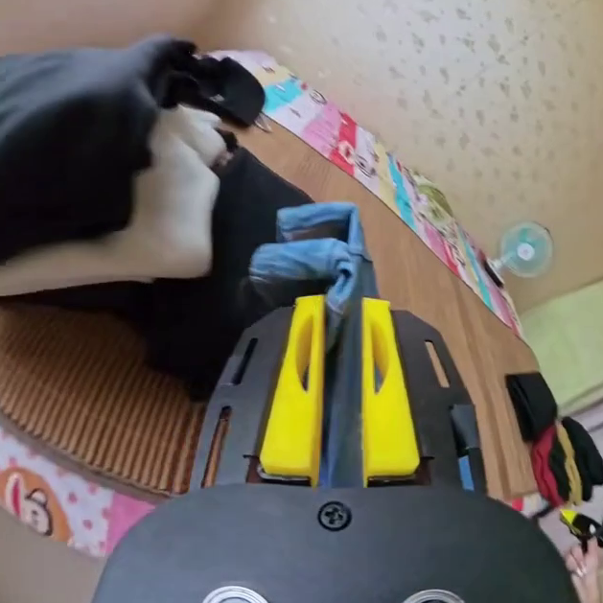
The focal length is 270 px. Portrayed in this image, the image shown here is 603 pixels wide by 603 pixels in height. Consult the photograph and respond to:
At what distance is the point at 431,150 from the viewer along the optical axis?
4.387 feet

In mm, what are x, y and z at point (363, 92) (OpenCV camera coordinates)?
(297, -1164, 1211)

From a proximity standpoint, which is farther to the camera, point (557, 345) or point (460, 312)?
point (557, 345)

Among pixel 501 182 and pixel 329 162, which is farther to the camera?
pixel 501 182

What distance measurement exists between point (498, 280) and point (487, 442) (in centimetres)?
129.3

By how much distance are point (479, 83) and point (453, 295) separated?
4.074 ft

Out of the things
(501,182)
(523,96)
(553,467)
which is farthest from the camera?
(501,182)

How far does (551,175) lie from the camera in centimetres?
114.3

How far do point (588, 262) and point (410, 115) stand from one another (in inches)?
76.82

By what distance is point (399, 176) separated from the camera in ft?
4.120

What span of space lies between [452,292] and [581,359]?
183.7cm

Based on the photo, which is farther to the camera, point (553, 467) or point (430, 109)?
point (430, 109)

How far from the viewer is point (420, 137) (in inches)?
51.36

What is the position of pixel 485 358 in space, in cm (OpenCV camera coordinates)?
(68.1, 21.4, 84.1)

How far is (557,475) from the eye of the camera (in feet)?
1.934

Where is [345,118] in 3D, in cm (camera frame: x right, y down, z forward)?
(20.6, -100.6, 127.5)

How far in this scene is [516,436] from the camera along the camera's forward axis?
71.7 centimetres

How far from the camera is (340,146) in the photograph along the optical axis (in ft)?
3.325

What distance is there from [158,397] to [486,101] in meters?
1.851

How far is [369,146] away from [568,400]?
95.23 inches

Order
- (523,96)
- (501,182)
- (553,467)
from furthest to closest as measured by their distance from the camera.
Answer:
1. (501,182)
2. (523,96)
3. (553,467)

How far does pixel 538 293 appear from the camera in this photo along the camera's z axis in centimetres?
180.1

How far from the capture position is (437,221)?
125.3 centimetres
